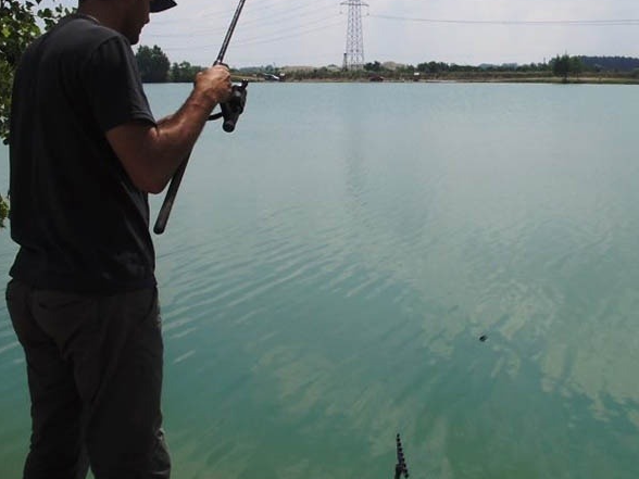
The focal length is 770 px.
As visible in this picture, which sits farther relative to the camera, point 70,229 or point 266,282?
point 266,282

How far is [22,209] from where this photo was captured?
271cm

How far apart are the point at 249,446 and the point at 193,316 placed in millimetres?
3478

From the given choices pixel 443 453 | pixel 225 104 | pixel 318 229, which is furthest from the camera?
pixel 318 229

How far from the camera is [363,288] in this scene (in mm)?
11568

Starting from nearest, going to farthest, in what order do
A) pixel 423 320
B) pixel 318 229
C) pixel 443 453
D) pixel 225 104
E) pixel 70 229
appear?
pixel 70 229, pixel 225 104, pixel 443 453, pixel 423 320, pixel 318 229

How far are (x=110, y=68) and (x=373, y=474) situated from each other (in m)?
5.09

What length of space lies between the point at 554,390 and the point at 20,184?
668cm

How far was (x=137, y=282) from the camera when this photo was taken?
2657mm

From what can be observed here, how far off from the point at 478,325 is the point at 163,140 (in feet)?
26.4

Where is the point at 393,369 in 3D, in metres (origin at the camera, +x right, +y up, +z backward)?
(0.84, -1.44, -8.64)

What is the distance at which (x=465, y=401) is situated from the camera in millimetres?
7883

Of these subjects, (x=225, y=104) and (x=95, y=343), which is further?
(x=225, y=104)

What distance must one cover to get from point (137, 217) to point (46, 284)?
0.36m

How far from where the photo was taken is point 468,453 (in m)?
6.92

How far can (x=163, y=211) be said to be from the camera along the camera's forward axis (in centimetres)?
334

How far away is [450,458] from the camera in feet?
22.5

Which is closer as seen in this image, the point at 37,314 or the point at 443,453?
the point at 37,314

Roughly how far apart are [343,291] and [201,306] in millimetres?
2102

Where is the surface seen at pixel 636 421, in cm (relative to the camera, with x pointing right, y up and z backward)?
(306, -175, -739)

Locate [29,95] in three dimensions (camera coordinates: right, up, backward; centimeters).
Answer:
(-98, 49, -263)

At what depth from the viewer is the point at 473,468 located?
6.69 metres

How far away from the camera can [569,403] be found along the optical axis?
7808 millimetres
